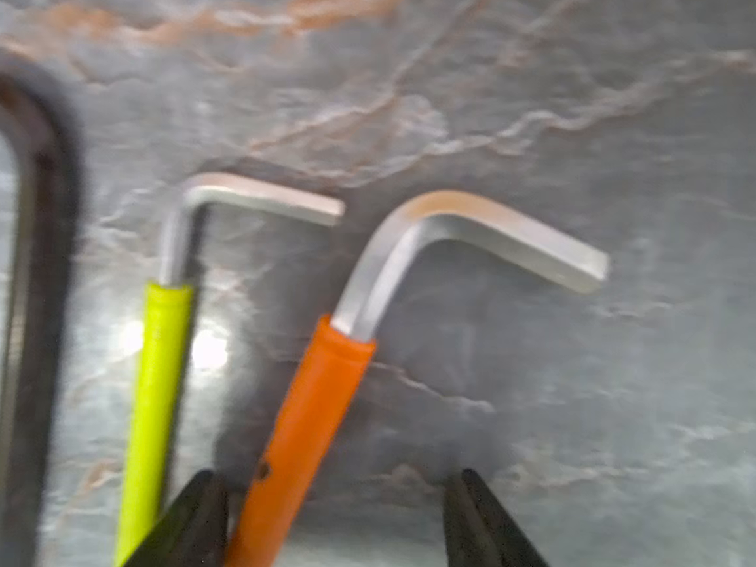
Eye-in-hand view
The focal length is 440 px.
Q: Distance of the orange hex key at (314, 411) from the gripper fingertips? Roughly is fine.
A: 0.03 m.
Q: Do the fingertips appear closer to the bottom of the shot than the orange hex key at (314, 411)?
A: Yes.
